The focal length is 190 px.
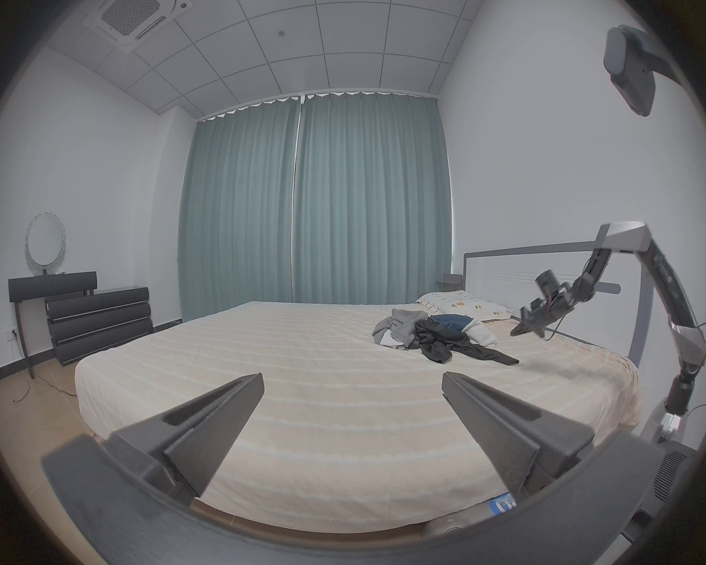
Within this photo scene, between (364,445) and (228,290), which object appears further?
(228,290)

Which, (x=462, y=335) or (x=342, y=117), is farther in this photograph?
(x=342, y=117)

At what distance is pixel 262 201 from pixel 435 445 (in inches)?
91.92

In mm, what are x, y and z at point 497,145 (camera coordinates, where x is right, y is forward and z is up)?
(1039, 1002, 983)

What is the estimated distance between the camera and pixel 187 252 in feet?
6.48

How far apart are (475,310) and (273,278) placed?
1856 mm

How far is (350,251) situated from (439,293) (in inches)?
37.22

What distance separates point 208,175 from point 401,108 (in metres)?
2.53

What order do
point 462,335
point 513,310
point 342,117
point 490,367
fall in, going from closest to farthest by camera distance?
point 490,367 → point 462,335 → point 513,310 → point 342,117

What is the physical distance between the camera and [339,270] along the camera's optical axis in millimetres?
1958

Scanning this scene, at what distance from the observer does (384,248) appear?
1932 mm

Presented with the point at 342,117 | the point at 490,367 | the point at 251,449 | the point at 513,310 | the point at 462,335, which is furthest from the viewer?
the point at 342,117

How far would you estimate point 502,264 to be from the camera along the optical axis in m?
1.10

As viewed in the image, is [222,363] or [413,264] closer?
[222,363]

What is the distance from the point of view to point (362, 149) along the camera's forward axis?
1844mm

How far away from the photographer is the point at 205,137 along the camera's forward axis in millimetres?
1839

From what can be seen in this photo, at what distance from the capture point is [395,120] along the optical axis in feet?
5.92

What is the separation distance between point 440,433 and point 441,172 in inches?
91.08

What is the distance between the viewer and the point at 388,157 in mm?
1849

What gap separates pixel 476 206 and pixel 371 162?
114.6 centimetres

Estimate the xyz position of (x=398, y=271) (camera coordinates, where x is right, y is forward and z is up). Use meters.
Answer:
(0.462, 1.953, 0.110)

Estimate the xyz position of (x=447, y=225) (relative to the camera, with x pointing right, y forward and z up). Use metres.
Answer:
(1.019, 1.913, 0.612)

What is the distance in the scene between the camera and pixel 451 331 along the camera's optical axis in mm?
726
